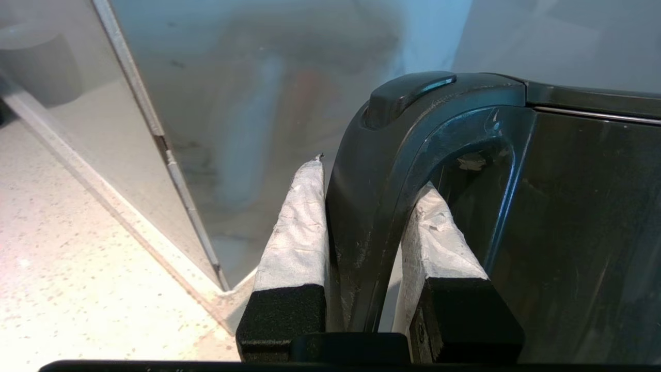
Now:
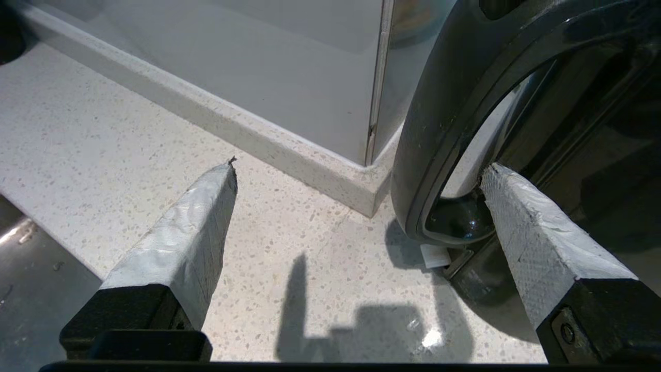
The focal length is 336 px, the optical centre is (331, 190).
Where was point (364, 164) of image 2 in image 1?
[223, 289]
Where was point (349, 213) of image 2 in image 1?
[216, 328]
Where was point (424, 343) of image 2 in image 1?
out of view
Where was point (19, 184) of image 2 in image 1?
out of view
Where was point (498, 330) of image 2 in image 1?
out of view
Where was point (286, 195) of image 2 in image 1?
[166, 301]
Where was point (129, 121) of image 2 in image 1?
[59, 207]
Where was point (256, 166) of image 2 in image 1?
[151, 267]
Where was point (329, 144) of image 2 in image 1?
[198, 266]
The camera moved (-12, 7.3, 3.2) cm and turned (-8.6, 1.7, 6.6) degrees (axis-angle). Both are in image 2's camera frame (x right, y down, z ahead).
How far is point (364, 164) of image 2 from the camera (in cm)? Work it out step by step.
In image 1: (223, 289)
Lens distortion: small
With the camera's turn undone = (223, 289) rotated by (8.6, -1.7, -6.6) degrees = (225, 249)
Disparity in x = 225 − 364 = -139 px
Pixels from centre = 225 − 331 = -106 px
Depth = (focal length × move right − pixels from centre × move ahead) / disparity = (336 × (-12) − (-106) × 3.2) / (-139) = (-4032 − (-339.2)) / (-139) = -3692.8 / (-139) = 26.6 cm
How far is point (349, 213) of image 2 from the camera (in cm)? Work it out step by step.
In image 1: (216, 328)
Lens distortion: small
With the camera's turn undone = (216, 328) rotated by (8.6, -1.7, -6.6) degrees = (224, 285)
Disparity in x = 224 − 349 = -125 px
Pixels from centre = 224 − 331 = -107 px
Depth = (focal length × move right − pixels from centre × move ahead) / disparity = (336 × (-12) − (-107) × 3.2) / (-125) = (-4032 − (-342.4)) / (-125) = -3689.6 / (-125) = 29.5 cm
